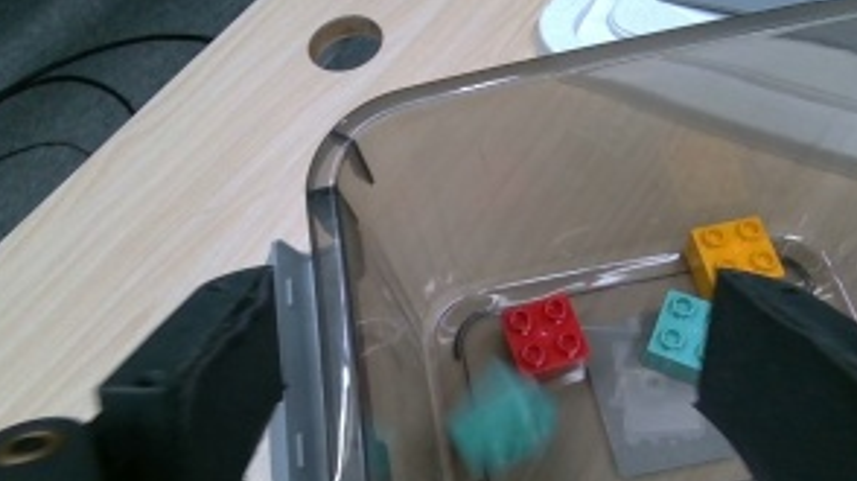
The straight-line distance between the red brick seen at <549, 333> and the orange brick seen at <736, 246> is 10cm.
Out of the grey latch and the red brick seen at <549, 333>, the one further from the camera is the red brick.
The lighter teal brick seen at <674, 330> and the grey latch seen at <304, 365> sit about 16cm from each other.
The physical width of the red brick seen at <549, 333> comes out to 3cm.
